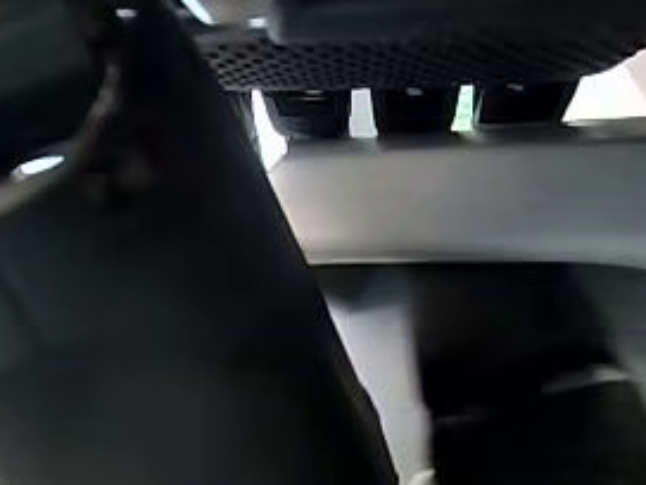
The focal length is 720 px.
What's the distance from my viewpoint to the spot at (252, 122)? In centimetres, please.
About 10 cm from the camera.
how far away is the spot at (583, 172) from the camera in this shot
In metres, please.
Estimated at 0.10 m.
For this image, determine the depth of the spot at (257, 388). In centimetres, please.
6 cm, roughly.
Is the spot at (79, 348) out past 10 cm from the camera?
no
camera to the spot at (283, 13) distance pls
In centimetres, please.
It's roughly 6 cm from the lens.
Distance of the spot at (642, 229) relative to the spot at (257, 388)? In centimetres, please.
approx 6 cm
